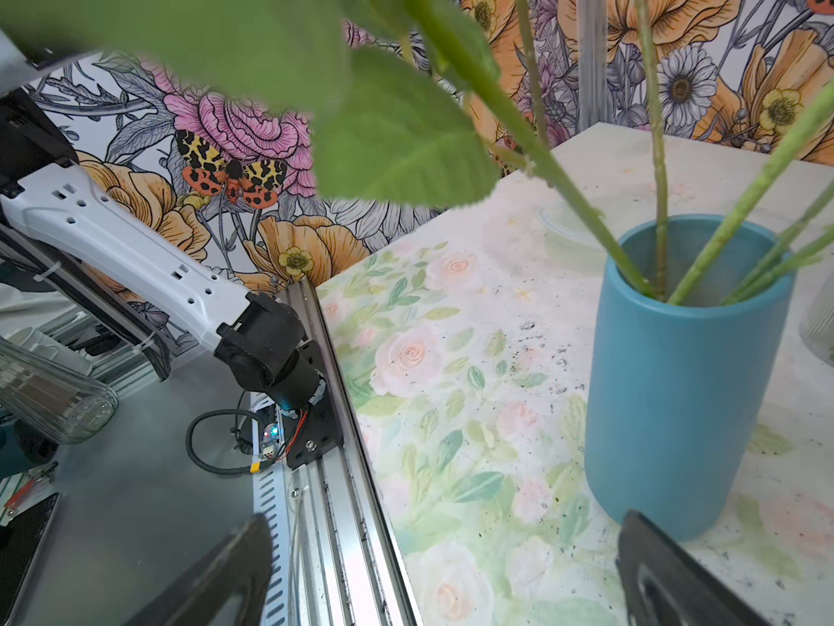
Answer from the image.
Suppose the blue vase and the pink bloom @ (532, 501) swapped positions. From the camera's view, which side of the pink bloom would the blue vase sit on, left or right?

left

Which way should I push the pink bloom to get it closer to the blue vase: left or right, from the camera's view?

right

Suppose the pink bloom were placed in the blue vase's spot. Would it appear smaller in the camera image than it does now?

no

